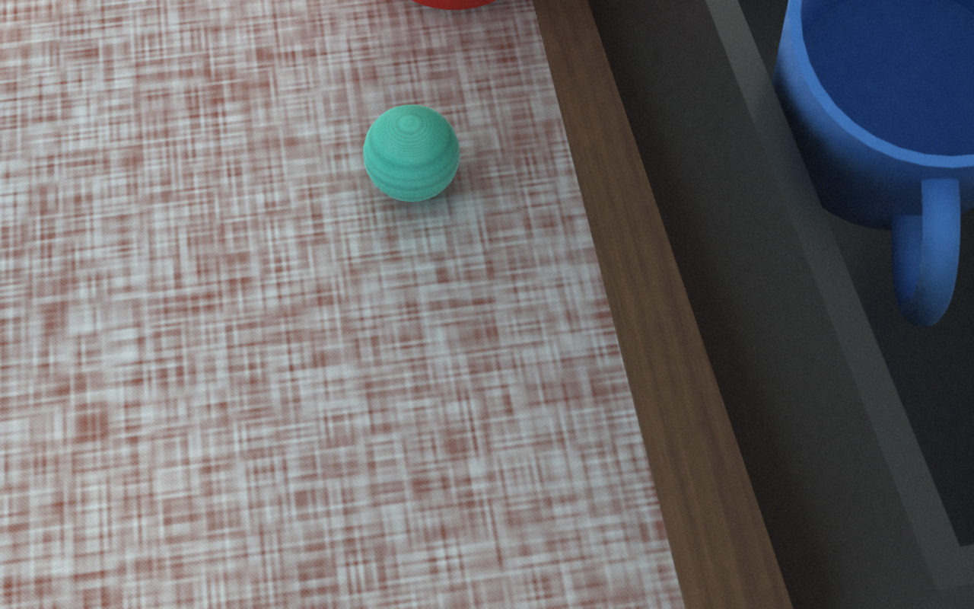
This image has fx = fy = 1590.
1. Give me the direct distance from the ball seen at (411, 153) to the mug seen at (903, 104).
16.6 cm
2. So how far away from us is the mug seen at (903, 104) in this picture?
52.0 cm
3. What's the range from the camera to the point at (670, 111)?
52.9 cm
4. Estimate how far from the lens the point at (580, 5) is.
62.5 cm
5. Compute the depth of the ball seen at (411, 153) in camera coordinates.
54.9 cm
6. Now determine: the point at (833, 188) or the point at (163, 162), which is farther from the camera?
the point at (163, 162)
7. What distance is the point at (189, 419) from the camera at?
52.8 cm
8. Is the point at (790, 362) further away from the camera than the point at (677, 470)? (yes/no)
no
